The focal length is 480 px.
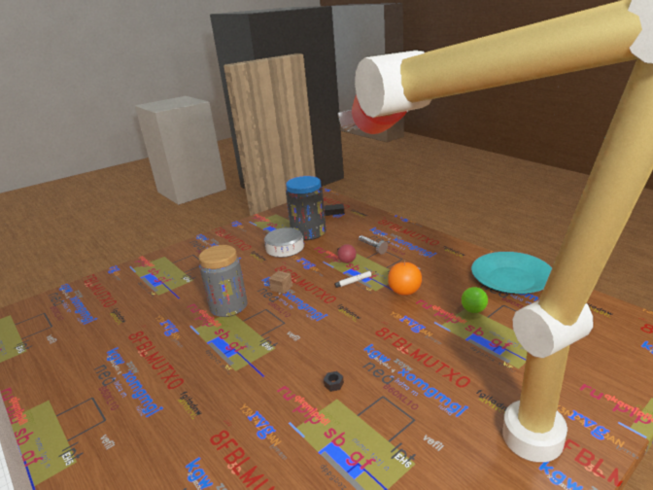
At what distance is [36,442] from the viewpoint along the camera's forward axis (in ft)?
2.19

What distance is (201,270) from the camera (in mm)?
846

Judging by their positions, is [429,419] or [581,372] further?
[581,372]

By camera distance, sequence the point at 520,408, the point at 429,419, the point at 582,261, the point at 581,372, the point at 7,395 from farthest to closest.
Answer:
the point at 7,395 → the point at 581,372 → the point at 429,419 → the point at 520,408 → the point at 582,261

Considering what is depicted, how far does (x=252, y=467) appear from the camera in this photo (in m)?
0.60

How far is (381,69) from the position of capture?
0.44m

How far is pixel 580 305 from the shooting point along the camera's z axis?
46.0 cm

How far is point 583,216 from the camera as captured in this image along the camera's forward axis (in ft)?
1.34

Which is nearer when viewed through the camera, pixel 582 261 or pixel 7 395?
pixel 582 261

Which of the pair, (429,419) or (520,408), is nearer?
(520,408)

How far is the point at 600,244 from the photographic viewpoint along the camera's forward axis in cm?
41.0

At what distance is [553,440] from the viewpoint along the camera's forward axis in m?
0.55

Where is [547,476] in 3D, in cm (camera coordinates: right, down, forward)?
(25.7, 26.9, 54.3)

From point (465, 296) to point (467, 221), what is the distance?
178.2 centimetres

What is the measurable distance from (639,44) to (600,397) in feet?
1.63

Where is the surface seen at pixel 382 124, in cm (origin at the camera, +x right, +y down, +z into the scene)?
(6.5, -13.8, 54.9)

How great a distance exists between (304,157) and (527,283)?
5.703ft

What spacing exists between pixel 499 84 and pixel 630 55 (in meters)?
0.10

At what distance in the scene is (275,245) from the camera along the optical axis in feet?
3.44

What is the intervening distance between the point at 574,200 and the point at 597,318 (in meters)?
2.10

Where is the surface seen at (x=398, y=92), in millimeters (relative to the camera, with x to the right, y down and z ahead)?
(68, -143, 447)

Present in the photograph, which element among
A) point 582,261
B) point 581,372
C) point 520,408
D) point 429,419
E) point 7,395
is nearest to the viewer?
point 582,261

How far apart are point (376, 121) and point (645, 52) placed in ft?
0.92
